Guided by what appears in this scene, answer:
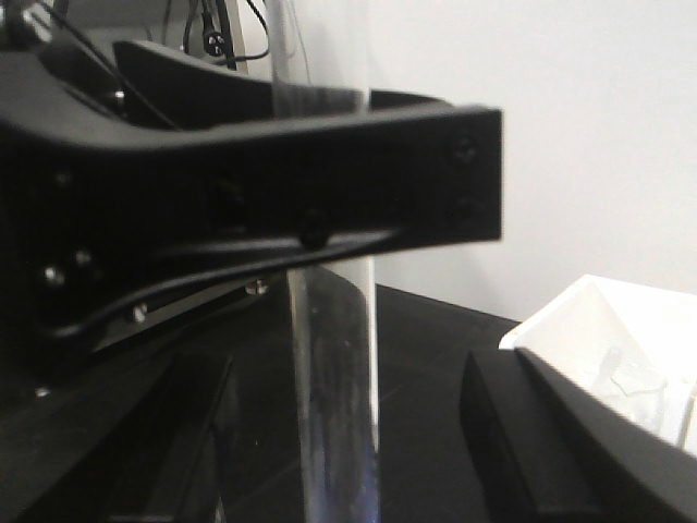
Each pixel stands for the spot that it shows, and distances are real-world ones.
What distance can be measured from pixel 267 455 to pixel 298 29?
0.56 meters

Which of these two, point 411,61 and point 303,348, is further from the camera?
point 411,61

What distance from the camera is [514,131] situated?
713mm

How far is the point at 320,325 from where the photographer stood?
0.11 meters

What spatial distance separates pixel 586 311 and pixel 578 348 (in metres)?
0.05

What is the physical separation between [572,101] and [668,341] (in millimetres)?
293

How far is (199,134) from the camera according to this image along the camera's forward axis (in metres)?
0.08

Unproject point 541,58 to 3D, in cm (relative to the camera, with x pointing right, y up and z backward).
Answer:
(23.7, 23.0, -66.4)

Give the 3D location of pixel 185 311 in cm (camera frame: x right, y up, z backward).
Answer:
(-27.2, -11.0, -90.1)

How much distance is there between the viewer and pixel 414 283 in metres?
0.92

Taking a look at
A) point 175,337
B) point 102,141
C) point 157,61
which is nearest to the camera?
point 102,141

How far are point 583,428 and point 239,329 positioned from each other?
0.86m

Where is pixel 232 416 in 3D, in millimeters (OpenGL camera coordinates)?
(-22, -33, -105)

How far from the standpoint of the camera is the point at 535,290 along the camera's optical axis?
752 millimetres

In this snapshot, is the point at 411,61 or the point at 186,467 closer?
the point at 186,467

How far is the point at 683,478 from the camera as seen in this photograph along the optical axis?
67mm

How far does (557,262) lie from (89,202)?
28.01 inches

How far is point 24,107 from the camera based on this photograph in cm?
8.3

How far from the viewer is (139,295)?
0.282 feet

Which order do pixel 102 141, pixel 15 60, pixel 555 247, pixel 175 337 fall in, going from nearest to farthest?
pixel 102 141 → pixel 15 60 → pixel 555 247 → pixel 175 337

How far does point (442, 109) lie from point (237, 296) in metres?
0.92

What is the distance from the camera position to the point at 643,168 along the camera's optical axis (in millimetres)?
613

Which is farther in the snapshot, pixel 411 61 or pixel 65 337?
pixel 411 61
